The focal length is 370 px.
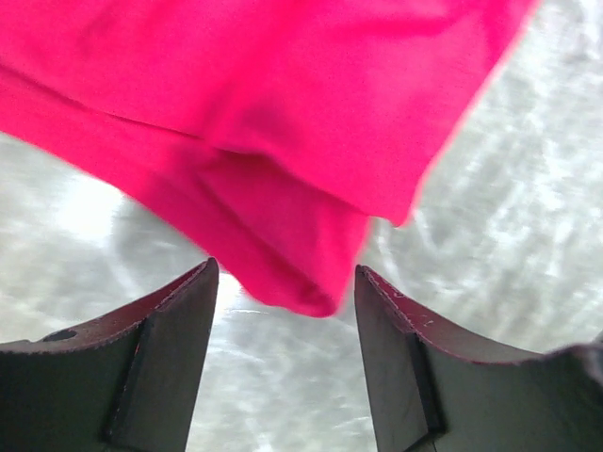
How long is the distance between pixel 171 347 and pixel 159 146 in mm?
111

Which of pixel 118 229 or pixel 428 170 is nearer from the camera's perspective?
pixel 118 229

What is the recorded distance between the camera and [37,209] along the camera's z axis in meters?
0.18

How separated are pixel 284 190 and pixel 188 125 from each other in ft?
0.18

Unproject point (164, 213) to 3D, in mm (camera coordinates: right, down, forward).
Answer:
(-69, -8, 187)

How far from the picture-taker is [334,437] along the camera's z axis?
0.26m

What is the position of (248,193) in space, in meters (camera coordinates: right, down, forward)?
(-0.026, -0.018, 0.188)

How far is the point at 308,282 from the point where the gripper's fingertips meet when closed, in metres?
0.06

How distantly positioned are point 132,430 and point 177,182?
12.7cm

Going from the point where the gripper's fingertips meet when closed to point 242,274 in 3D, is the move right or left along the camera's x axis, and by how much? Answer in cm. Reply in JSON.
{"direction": "left", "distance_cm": 2.6}

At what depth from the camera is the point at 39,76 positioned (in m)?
0.15

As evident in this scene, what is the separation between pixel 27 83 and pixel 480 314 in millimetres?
300

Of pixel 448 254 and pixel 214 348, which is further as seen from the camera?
pixel 448 254

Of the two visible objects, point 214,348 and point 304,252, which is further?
point 214,348

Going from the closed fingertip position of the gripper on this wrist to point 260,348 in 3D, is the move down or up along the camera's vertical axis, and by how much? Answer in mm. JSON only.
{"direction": "down", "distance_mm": 57}

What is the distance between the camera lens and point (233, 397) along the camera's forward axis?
0.23 meters

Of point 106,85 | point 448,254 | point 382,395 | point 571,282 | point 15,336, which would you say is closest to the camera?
point 382,395

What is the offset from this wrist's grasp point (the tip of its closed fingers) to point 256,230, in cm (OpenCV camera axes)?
(-1.7, -1.7, 4.5)

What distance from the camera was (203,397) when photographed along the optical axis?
0.23 meters

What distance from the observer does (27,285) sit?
184mm

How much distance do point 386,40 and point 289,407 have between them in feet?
0.74

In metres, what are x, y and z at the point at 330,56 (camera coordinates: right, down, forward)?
(0.014, -0.081, 0.173)

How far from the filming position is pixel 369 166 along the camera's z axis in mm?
188

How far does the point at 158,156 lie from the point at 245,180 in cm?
4.3

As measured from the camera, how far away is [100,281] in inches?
7.58

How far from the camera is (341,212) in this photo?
7.63 inches

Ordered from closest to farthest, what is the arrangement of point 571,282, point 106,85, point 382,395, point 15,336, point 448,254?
point 382,395 < point 106,85 < point 15,336 < point 448,254 < point 571,282
